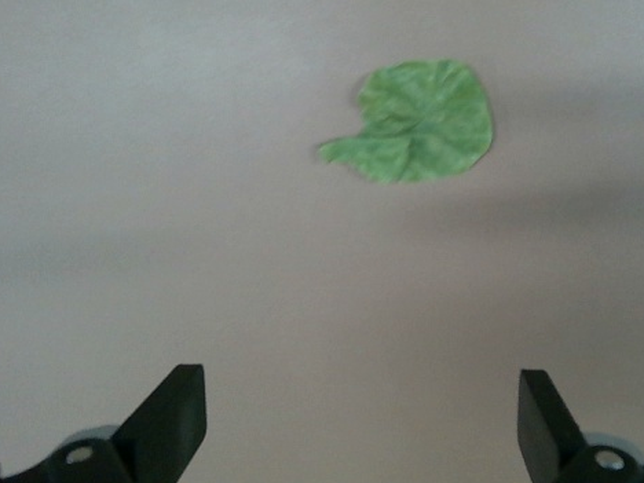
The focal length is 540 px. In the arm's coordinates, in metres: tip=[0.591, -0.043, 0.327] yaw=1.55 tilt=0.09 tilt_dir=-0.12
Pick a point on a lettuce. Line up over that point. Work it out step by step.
Lettuce: pixel (427, 123)
Where the gripper would land: (388, 201)
Gap right in the picture: about 0.035 m
Gap up in the picture: about 0.069 m
Picture right, in the arm's axes = (cos(yaw), sin(yaw)) = (cos(1.55), sin(1.55)) = (0.021, 1.000)
Picture up, in the arm's axes = (-sin(yaw), cos(yaw)) = (-1.000, 0.021)
Move = gap right * picture right + gap up * picture up = 0.035 * (0.021, 1.000) + 0.069 * (-1.000, 0.021) = (-0.068, 0.036) m
New position = tip + move = (0.591, -0.043) + (-0.068, 0.036) = (0.523, -0.007) m
Length of the move = sqrt((-0.068)^2 + 0.036^2) = 0.077 m
Lined up before the move (within 0.02 m)? 0.077 >= 0.02, so no
